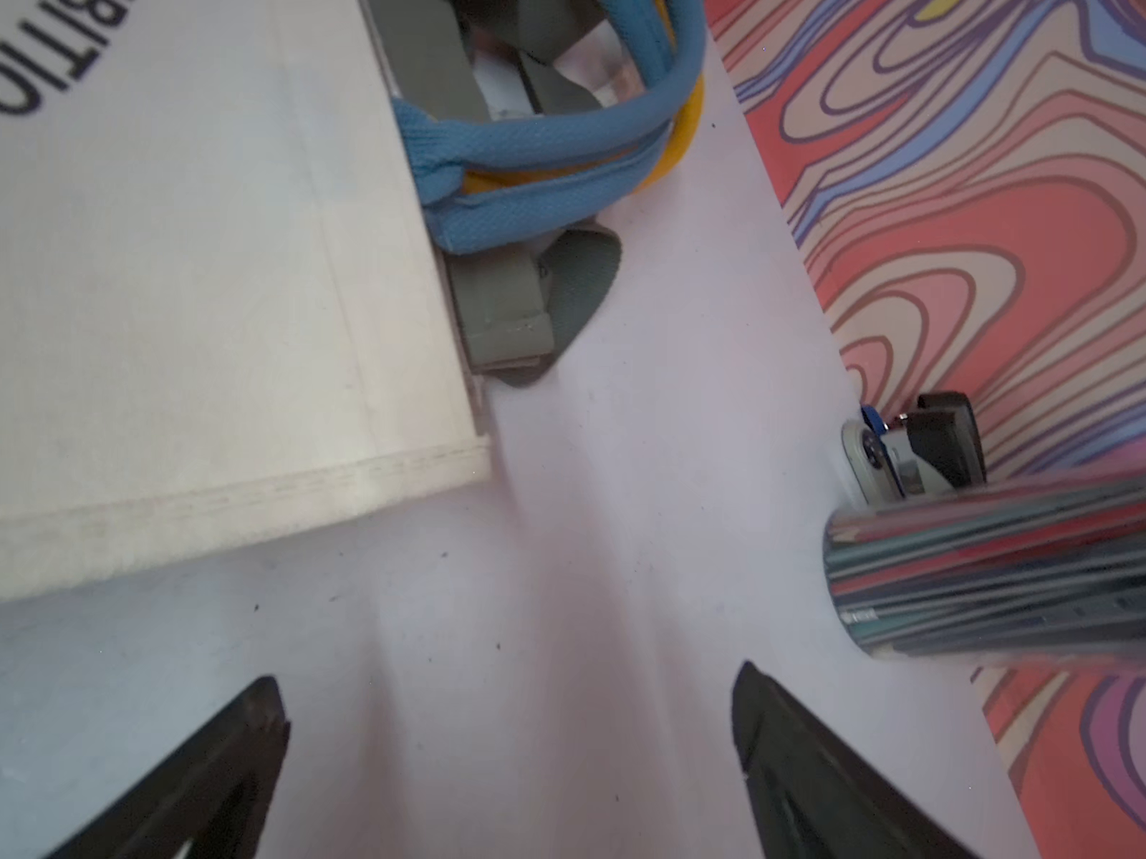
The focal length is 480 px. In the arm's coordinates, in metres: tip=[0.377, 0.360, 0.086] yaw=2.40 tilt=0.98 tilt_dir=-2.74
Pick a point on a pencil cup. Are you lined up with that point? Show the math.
Pencil cup: at (1068, 570)
Going straight down, the gripper lands at: (400, 679)
Error right in the image: about 0.252 m
Error up in the image: about 0.038 m
Image right, in the arm's axes = (cos(yaw), sin(yaw)) = (cos(2.40), sin(2.40)) = (-0.737, 0.675)
Image up, in the arm's axes = (-sin(yaw), cos(yaw)) = (-0.675, -0.737)
Move = error right * image right + error up * image up = 0.252 * (-0.737, 0.675) + 0.038 * (-0.675, -0.737) = (-0.211, 0.142) m
Target = tip + move = (0.377, 0.360) + (-0.211, 0.142) = (0.166, 0.502) m
Length of the move = sqrt((-0.211)^2 + 0.142^2) = 0.254 m
Lined up (within 0.02 m)? 0.254 >= 0.02, so no
